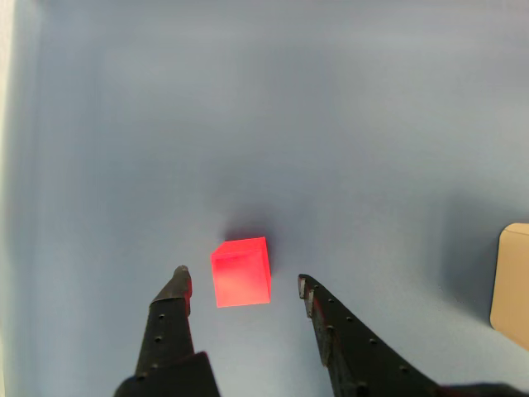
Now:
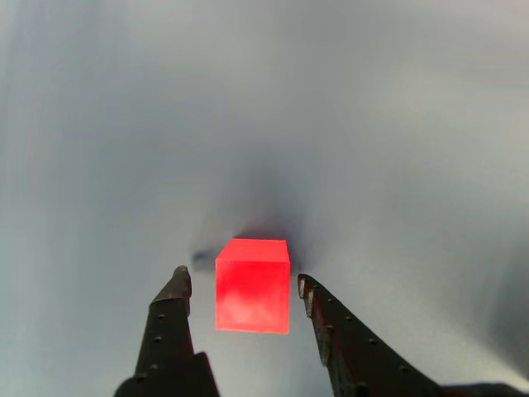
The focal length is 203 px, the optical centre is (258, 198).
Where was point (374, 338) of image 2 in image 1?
on the gripper
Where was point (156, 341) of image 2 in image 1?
on the gripper
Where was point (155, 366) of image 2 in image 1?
on the gripper
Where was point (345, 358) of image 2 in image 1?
on the gripper
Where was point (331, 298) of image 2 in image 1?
on the gripper
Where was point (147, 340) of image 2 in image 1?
on the gripper
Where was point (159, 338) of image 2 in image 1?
on the gripper
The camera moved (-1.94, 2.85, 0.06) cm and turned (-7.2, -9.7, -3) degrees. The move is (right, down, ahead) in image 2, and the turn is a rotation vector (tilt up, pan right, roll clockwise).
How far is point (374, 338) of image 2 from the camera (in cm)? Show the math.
Match in image 1: it moves with the camera, so can't triangulate
Depth by eye: about 7.5 cm
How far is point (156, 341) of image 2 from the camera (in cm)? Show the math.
Match in image 1: it moves with the camera, so can't triangulate
Depth by eye: about 7.4 cm
